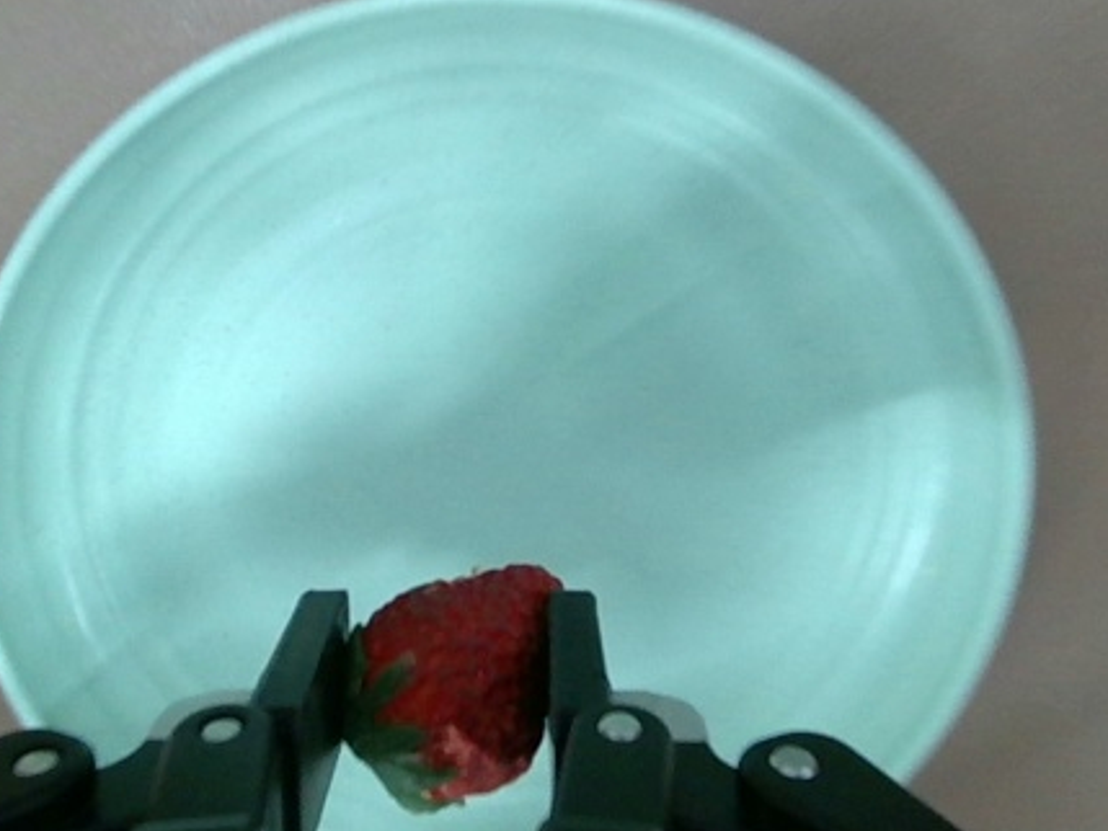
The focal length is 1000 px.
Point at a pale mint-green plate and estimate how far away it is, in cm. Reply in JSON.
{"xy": [499, 290], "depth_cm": 19.1}
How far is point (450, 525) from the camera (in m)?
0.20
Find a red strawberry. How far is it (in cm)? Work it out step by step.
Pixel: (461, 687)
Opposite edges: (434, 809), (463, 579)
Size in the image = sqrt((463 - 434)^2 + (809 - 579)^2) = 232 px
Physical size: about 3.1 cm
Distance from the camera = focal length * physical size / size in the image = 1000 * 3.1 / 232 = 13.4 cm
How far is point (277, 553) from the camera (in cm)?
20.0
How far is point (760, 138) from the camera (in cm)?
17.6
